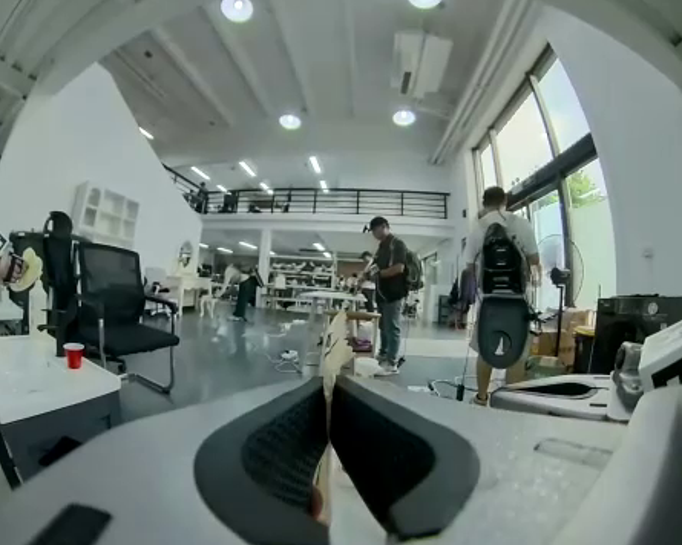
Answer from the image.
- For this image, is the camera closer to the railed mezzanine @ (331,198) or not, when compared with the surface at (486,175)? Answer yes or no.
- no
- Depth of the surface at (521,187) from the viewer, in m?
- 3.240 m
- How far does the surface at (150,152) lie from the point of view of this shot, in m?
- 2.962 m
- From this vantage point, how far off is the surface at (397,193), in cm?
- 598.7 cm
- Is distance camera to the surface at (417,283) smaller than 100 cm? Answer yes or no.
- no
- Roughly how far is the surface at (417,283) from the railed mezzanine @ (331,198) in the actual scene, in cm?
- 478.3 cm
